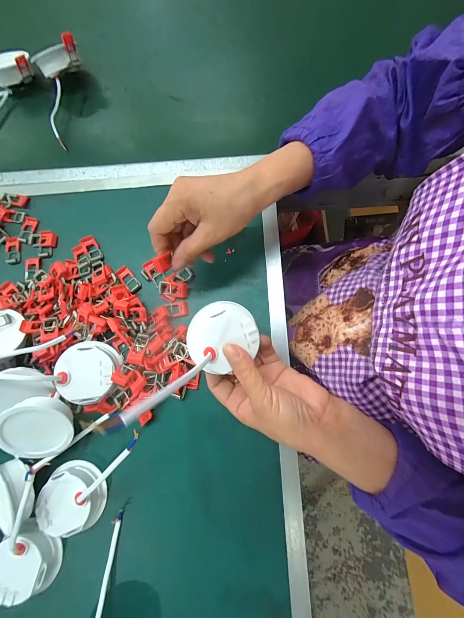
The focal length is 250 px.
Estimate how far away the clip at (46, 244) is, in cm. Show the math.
Endpoints: (47, 230), (47, 257)
Actual size ≈ 3.8 cm
Apparent size = 257 - 230 = 27 px
Distance from the camera = focal length · actual size / apparent size = 250 · 3.8 / 27 = 35.2 cm
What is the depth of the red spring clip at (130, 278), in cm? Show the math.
Endpoints: (119, 268), (137, 291)
Actual size ≈ 3.9 cm
Apparent size = √((137 - 119)² + (291 - 268)²) = 29 px
Distance from the camera = focal length · actual size / apparent size = 250 · 3.9 / 29 = 33.6 cm
